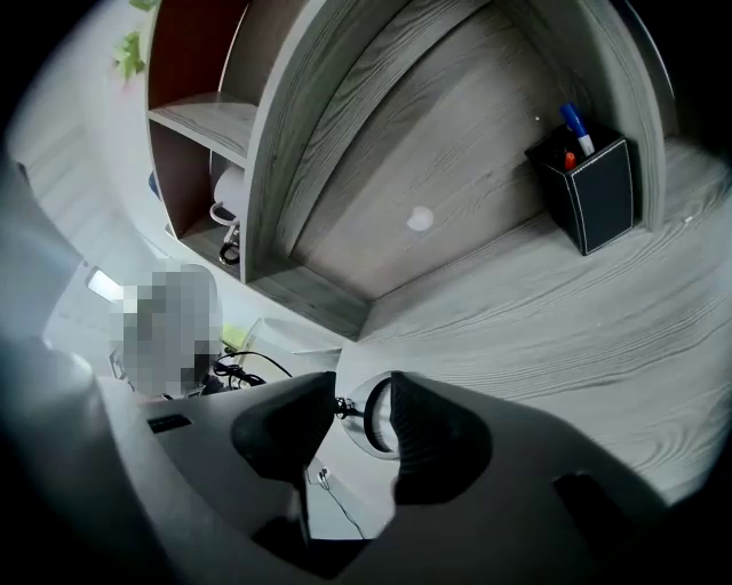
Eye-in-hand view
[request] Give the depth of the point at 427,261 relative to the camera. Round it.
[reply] Approx. 36 cm.
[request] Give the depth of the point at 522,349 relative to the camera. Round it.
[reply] Approx. 15 cm.
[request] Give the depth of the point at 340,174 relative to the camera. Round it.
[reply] Approx. 26 cm.
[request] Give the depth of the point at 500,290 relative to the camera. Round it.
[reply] Approx. 21 cm.
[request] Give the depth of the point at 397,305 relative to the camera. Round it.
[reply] Approx. 41 cm.
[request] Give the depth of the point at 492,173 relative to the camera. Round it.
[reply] Approx. 19 cm.
